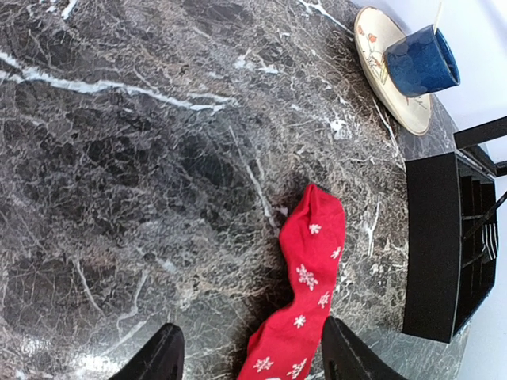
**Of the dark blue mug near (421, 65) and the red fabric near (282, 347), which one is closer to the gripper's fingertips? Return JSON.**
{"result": "red fabric"}

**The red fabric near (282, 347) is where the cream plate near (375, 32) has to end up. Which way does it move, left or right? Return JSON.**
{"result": "left"}

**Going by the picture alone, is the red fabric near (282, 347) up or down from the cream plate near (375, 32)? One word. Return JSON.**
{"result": "down"}

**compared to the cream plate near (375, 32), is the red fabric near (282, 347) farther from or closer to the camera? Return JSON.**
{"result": "closer"}

